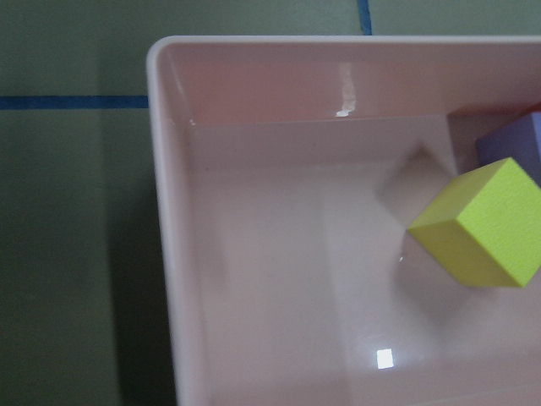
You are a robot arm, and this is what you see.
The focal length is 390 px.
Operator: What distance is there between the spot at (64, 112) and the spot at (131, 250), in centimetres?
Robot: 11.3 centimetres
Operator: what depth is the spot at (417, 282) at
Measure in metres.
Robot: 0.302 metres
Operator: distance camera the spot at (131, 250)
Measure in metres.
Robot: 0.278 metres
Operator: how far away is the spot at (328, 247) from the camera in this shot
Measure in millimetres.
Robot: 296 millimetres
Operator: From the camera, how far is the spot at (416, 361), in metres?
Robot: 0.293 metres
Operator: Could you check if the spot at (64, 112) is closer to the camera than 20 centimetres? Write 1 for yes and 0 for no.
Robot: 0
